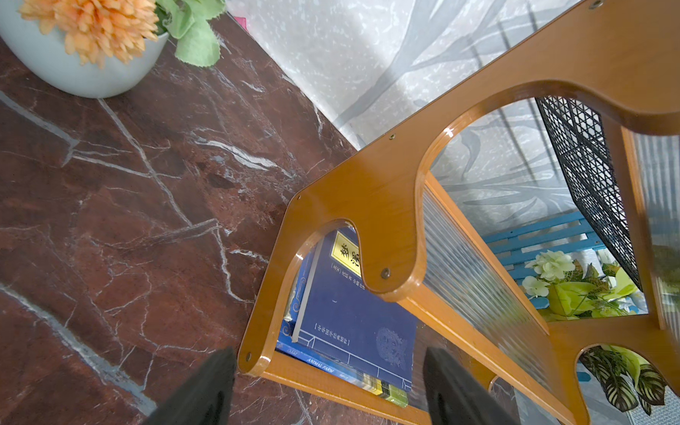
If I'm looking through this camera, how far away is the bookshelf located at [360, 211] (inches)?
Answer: 7.9 inches
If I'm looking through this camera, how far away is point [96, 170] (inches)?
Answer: 7.4 inches
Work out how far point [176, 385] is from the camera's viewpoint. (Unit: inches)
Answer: 7.1 inches
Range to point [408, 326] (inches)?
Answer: 13.3 inches
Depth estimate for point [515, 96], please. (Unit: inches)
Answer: 6.5 inches
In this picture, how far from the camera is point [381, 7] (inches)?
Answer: 14.4 inches
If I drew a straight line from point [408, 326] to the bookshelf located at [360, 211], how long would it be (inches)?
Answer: 8.3 inches
